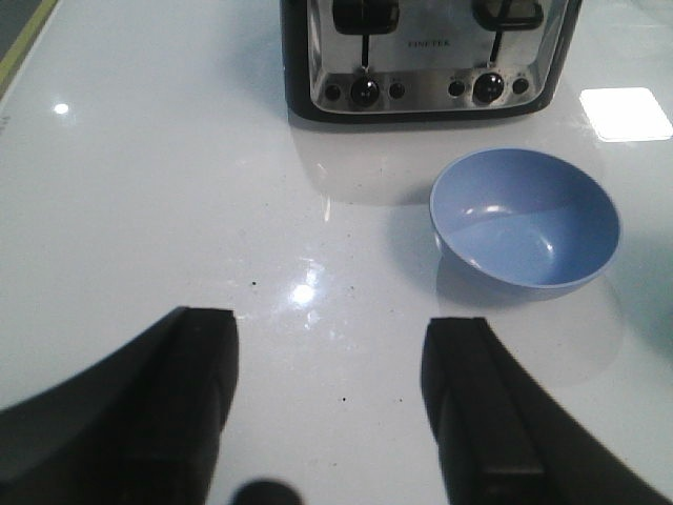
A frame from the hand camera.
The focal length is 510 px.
Query: Give me the depth of the point at 645,329. Reply in plain English.
Result: That's 0.375 meters.
Query: Who's closer to the camera, the point at 643,211 or the point at 143,66? Reply in plain English.
Result: The closer one is the point at 643,211.
Query: distance camera the point at 45,440
Reply in plain English.
Result: The camera is 0.067 meters from the point at 45,440.
Query: What's nearer the camera in this picture, the point at 64,263 or the point at 480,276? Reply in plain English.
Result: The point at 480,276 is the nearer one.
